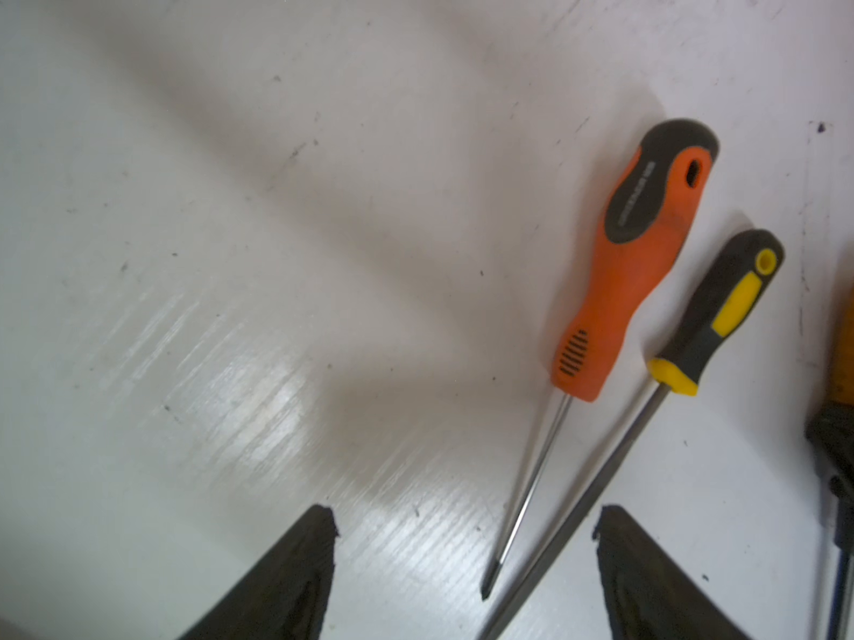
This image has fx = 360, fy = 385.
In the camera's view, would moving the gripper a little to the right bring it sideways nearer to the orange-black handle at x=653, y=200?
yes
If air were blown at the orange-black handle from the outside inward toward the photo's middle, which way would the orange-black handle be pushed, left or right?
left
